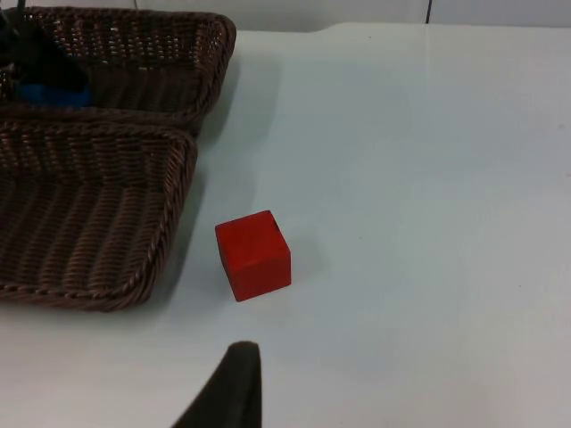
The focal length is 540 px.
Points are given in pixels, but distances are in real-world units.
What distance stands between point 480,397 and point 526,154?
275mm

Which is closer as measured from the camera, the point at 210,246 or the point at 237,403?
the point at 237,403

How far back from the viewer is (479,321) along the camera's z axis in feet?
1.432

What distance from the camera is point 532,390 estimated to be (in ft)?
1.308

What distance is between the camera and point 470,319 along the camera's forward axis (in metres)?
0.438

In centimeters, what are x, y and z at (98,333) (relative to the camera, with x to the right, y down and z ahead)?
(-15.0, 8.4, 44.4)

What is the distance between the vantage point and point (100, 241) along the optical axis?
0.490 metres

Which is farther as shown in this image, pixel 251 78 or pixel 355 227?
pixel 251 78

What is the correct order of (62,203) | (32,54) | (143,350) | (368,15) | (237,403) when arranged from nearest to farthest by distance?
1. (237,403)
2. (143,350)
3. (32,54)
4. (62,203)
5. (368,15)

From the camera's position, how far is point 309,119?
60.9cm

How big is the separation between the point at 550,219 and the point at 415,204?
0.396ft

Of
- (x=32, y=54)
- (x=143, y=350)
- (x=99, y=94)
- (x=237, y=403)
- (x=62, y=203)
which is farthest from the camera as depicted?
(x=99, y=94)

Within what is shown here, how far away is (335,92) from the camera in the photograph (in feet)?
2.092

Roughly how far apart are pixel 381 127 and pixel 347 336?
26.2cm

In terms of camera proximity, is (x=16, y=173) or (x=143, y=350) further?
(x=16, y=173)

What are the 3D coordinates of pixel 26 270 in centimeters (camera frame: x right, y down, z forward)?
(-22.1, 3.5, 47.1)

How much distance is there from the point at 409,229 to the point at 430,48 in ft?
0.991

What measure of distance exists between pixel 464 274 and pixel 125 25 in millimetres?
467

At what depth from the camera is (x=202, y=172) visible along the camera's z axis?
0.560 meters

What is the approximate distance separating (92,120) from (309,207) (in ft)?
0.723

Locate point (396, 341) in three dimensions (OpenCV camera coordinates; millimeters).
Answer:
(88, 88, 428)

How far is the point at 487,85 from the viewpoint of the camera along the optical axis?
2.080 ft

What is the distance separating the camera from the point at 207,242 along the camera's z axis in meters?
0.500
